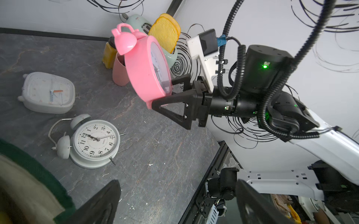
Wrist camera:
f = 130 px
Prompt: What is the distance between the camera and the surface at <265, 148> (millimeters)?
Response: 649 millimeters from the camera.

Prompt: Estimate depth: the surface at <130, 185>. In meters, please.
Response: Somewhere near 0.360 meters.

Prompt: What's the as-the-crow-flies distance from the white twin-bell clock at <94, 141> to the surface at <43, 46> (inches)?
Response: My estimate is 13.3 inches.

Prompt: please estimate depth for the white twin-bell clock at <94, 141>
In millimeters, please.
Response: It's about 320 millimeters away.

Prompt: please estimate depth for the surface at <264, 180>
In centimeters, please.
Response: It's 37.7 centimeters away.

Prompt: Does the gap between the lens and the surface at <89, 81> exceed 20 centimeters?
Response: Yes

